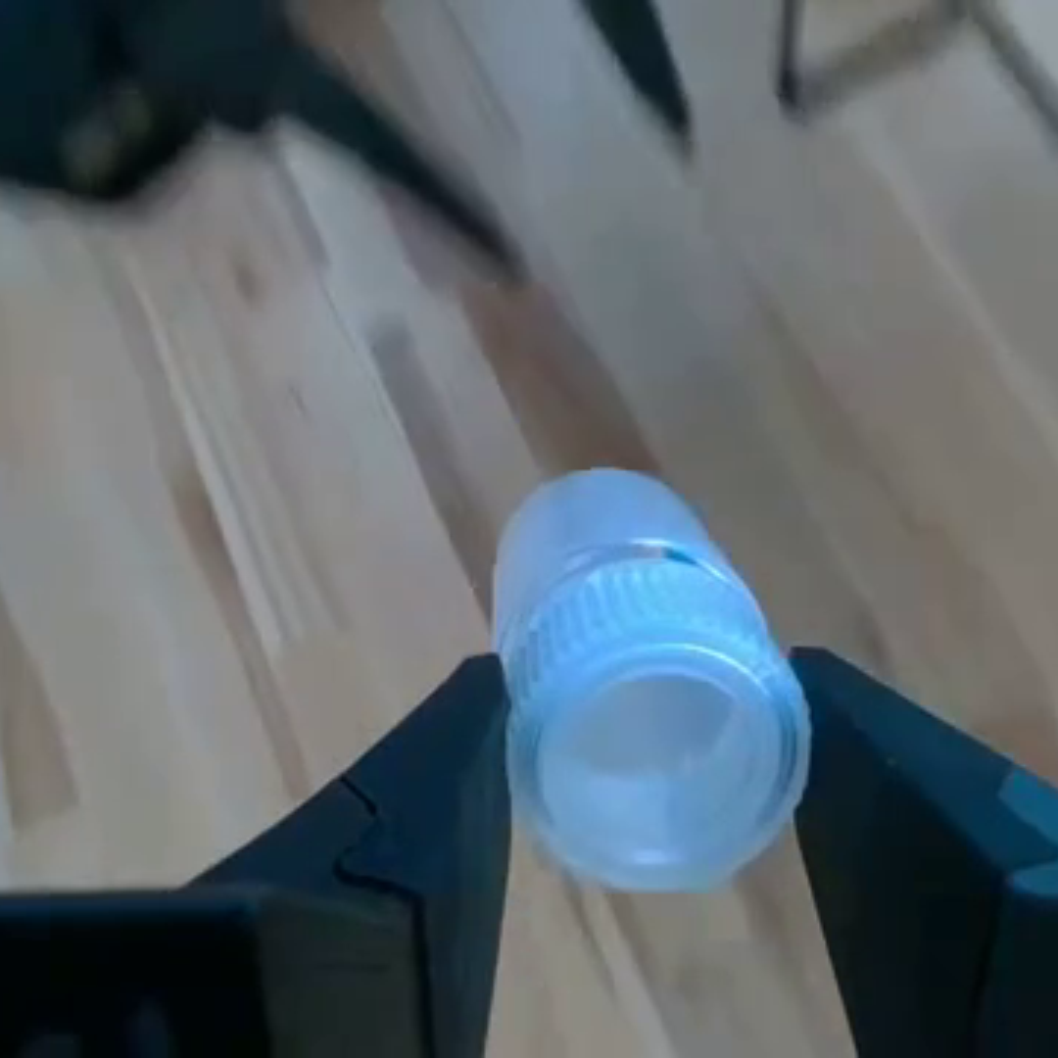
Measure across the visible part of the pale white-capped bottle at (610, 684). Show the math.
Physical size: about 2.9 cm
Edge pixels: (509, 695), (792, 665)
Size in pixels = sqrt((792 - 509)^2 + (695 - 665)^2) = 285 px
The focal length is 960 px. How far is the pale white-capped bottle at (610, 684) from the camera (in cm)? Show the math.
Depth = focal length * physical size / size in pixels = 960 * 2.9 / 285 = 9.8 cm
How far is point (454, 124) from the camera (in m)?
0.42
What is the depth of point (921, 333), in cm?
37.0
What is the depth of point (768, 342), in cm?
37.9
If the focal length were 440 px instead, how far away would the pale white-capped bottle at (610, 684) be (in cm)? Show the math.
Depth = focal length * physical size / size in pixels = 440 * 2.9 / 285 = 4.5 cm
